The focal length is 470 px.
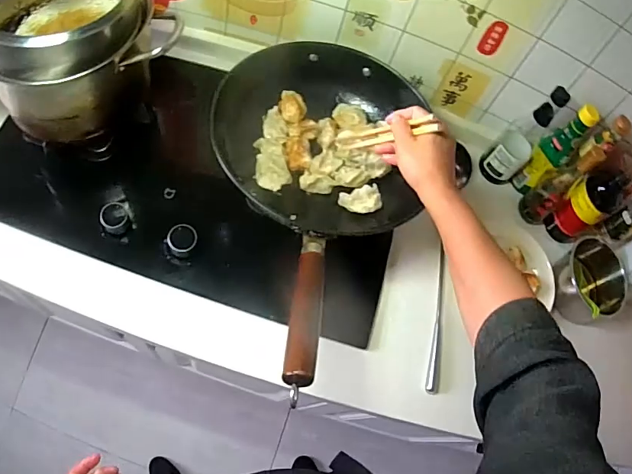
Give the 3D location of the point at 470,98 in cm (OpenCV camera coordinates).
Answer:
(28.0, -24.5, 78.5)

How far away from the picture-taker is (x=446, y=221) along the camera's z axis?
44.8cm

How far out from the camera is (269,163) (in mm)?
650

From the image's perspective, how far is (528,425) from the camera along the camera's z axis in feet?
0.99

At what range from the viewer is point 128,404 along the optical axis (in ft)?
3.79

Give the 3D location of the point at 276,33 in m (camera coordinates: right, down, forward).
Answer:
(-0.063, -0.359, 0.774)

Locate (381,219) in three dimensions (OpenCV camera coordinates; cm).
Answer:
(9.3, -2.4, 66.1)

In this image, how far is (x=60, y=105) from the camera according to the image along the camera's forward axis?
19.76 inches

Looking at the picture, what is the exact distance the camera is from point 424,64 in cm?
75.9

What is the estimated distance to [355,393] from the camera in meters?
0.63

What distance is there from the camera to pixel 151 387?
1172 mm

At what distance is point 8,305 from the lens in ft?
3.68
